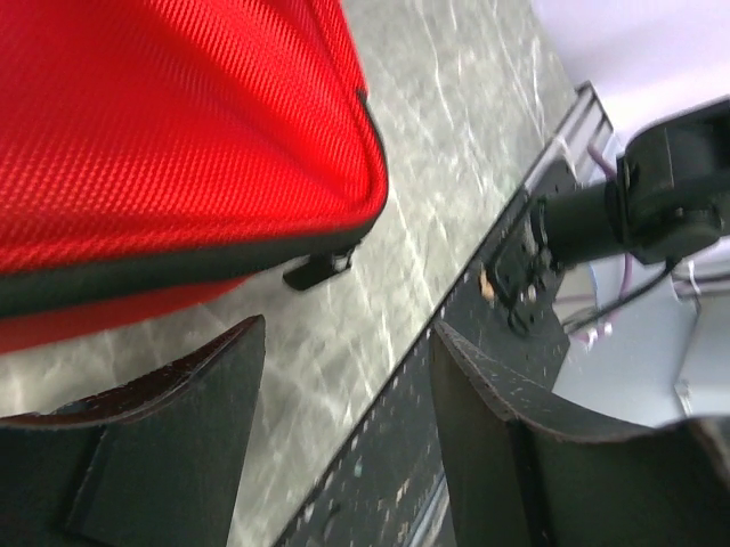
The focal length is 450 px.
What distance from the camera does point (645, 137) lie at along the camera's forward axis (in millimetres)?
298

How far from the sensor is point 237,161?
109 mm

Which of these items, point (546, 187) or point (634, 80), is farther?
point (634, 80)

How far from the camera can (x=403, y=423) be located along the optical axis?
24.7 cm

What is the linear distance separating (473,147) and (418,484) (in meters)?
0.25

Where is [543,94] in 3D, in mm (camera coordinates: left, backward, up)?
(-190, -468, 193)

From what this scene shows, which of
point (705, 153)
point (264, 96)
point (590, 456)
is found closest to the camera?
point (590, 456)

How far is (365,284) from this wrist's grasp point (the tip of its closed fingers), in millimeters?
104

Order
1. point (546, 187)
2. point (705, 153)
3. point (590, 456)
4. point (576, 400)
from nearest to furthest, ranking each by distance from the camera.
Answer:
1. point (590, 456)
2. point (705, 153)
3. point (576, 400)
4. point (546, 187)

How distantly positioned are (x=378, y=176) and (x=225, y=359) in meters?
0.07

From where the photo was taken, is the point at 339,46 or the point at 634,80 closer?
the point at 339,46

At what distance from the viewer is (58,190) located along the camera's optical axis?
0.08 metres

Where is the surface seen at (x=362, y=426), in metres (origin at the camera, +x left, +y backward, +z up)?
(0.001, -0.229, -0.077)

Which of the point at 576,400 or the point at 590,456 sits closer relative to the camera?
the point at 590,456

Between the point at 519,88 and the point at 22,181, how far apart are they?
0.45 m

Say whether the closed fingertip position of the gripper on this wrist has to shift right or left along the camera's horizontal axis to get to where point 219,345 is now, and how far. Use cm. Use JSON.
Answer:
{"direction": "left", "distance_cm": 3.1}

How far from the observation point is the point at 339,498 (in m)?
0.21

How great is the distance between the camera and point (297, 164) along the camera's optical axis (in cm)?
12.2

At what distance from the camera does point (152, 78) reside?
10.3 centimetres

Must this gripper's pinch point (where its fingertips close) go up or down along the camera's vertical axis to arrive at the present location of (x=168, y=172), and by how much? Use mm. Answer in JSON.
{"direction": "up", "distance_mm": 40}

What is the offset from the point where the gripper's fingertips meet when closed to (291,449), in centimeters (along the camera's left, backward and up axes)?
(2.7, -5.3, -6.1)

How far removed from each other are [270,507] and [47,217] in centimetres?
15.8

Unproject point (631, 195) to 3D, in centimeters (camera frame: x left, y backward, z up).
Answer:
(-18.1, -29.9, 5.5)

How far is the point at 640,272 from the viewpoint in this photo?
511mm

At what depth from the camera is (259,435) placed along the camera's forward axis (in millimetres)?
194

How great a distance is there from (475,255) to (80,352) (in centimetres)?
25.1

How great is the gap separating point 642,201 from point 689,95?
0.34m
